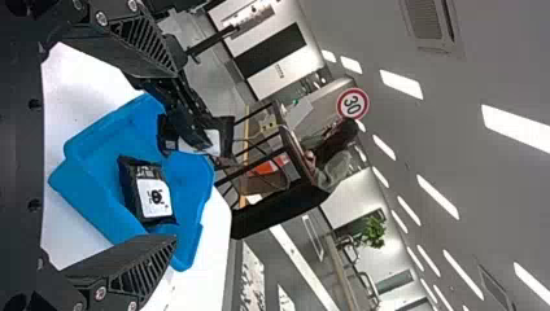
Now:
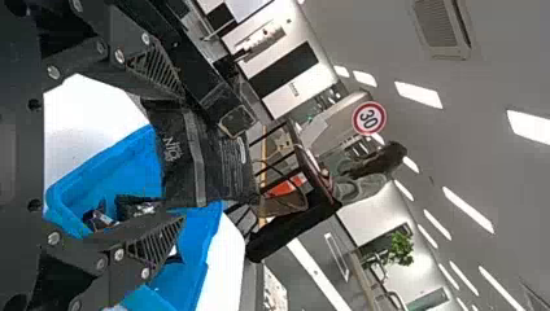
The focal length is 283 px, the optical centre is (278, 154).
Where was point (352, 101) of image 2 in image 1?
[337, 87]
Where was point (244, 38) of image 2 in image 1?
[231, 14]
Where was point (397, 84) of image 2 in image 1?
[382, 73]
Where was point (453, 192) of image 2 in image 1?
[426, 180]
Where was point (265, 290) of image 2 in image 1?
[243, 265]
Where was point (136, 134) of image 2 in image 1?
[137, 101]
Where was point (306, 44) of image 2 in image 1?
[295, 26]
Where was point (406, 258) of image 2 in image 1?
[378, 241]
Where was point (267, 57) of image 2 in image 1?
[255, 36]
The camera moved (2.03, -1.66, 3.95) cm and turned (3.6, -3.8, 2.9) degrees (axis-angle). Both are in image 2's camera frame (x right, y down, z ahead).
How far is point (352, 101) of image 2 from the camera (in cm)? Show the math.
Match in image 1: (337, 87)
Lens distortion: small
Without the rotation = (337, 87) rotated by (-3.6, 3.8, -2.9) degrees = (353, 101)
Shift in x = 353 - 352 = 1 px, too small to triangulate
Depth ≈ 578.4 cm
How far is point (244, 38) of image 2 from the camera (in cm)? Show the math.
Match in image 1: (231, 14)
Lens distortion: small
Without the rotation = (231, 14) rotated by (-3.6, 3.8, -2.9) degrees = (245, 39)
Shift in x = 245 - 244 = 1 px, too small to triangulate
Depth ≈ 673.1 cm
